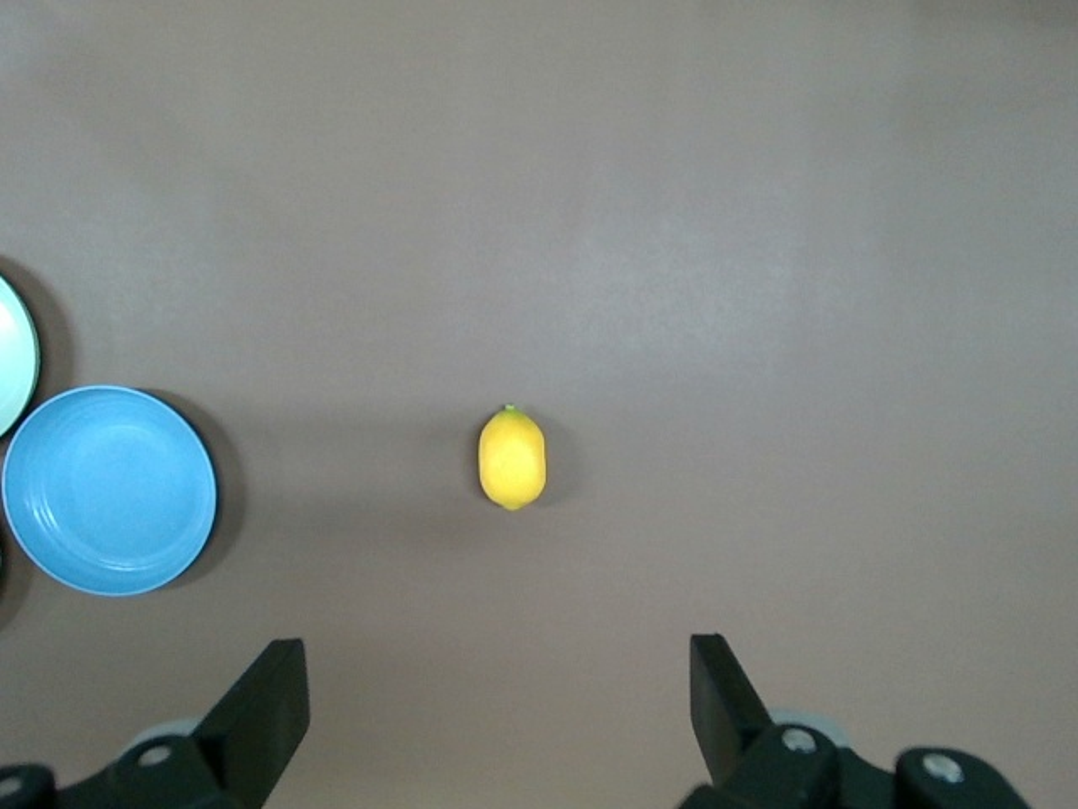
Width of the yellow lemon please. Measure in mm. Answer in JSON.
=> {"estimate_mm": 60}
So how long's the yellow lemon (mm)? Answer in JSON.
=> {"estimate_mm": 89}
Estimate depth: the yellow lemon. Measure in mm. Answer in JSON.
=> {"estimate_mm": 546}
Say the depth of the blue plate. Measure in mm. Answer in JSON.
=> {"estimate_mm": 609}
